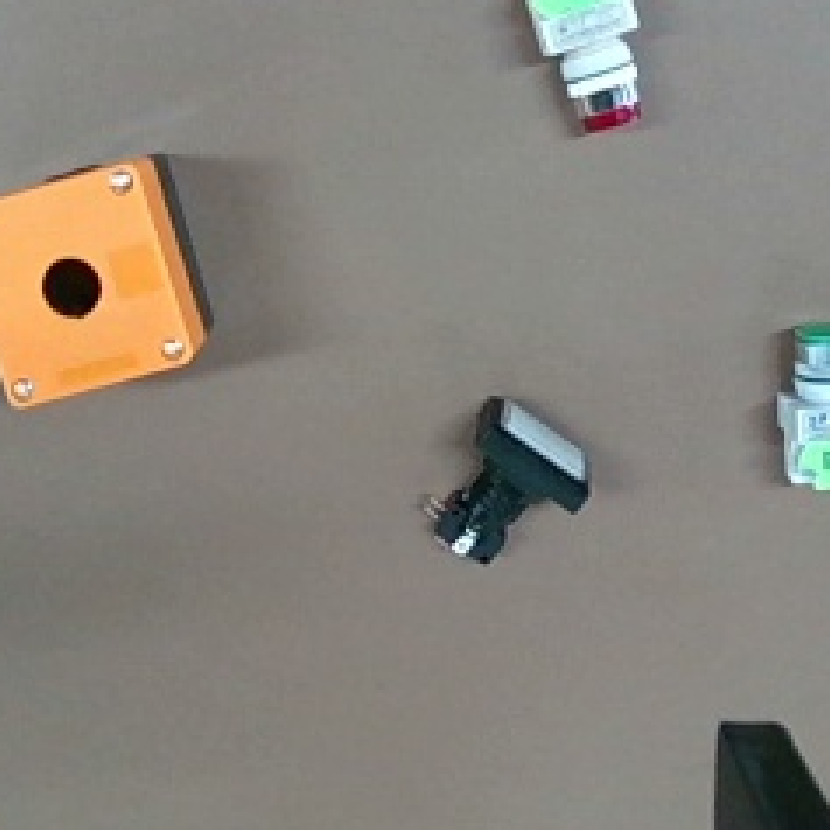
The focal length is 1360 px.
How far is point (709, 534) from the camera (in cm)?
57.4
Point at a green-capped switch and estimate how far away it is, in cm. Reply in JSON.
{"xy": [821, 407], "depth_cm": 54.2}
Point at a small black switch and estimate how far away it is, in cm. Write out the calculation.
Location: (506, 481)
Endpoints: (478, 562), (549, 421)
Size in the image = √((549 − 478)² + (562 − 421)²) = 158 px
Actual size ≈ 6.6 cm
Distance = focal length × actual size / size in the image = 1360 × 6.6 / 158 = 56.8 cm
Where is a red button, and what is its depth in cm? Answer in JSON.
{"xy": [583, 22], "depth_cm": 51.8}
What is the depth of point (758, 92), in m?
0.55
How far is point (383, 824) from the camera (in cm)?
59.1
